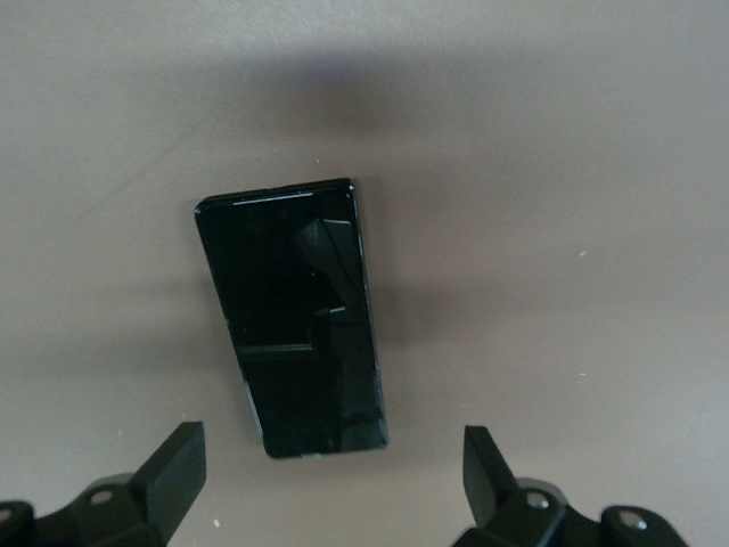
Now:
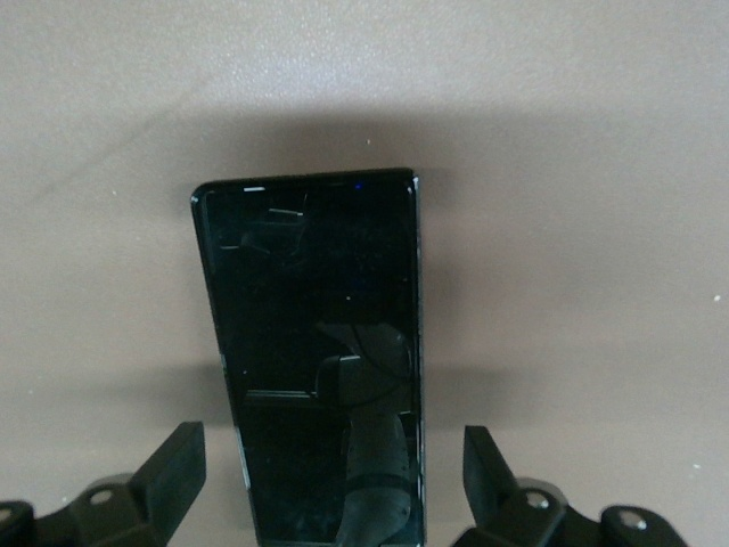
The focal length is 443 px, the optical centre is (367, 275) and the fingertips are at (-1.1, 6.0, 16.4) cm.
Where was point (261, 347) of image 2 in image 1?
[256, 310]
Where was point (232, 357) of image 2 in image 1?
[234, 319]
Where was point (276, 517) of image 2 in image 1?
[279, 437]
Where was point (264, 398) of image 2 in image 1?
[263, 353]
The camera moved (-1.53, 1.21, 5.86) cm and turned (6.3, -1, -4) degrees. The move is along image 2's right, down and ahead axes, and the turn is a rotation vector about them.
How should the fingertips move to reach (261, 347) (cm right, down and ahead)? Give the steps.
In image 1: (256, 310)
Lens distortion: small
With the camera's turn undone = (256, 310) rotated by (-6.3, 1, 4) degrees = (259, 352)
Shift in y = 352 - 347 = 5 px, too small to triangulate
Estimated depth ~ 14.7 cm
Right of the camera = (x - centre x) * depth / focal length = (261 - 367) * 14.7 / 443 = -3.5 cm
Down from the camera = (y - centre y) * depth / focal length = (347 - 275) * 14.7 / 443 = 2.4 cm
Offset = (right, down, depth) - fingertips = (-3.5, 2.4, 14.7) - (-1.1, 6.0, 16.4) = (-2.4, -3.6, -1.7) cm
Between the fingers? no
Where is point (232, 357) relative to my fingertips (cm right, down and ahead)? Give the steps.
In image 1: (234, 319)
Lens distortion: small
With the camera's turn undone = (234, 319) rotated by (-6.3, 1, 4) degrees = (236, 359)
Shift in x = 236 - 232 = 4 px, too small to triangulate
Estimated depth ~ 14.9 cm
Right of the camera = (x - centre x) * depth / focal length = (232 - 367) * 14.9 / 443 = -4.5 cm
Down from the camera = (y - centre y) * depth / focal length = (357 - 275) * 14.9 / 443 = 2.8 cm
Offset = (right, down, depth) - fingertips = (-4.5, 2.8, 14.9) - (-1.1, 6.0, 16.4) = (-3.4, -3.2, -1.5) cm
Between the fingers? no
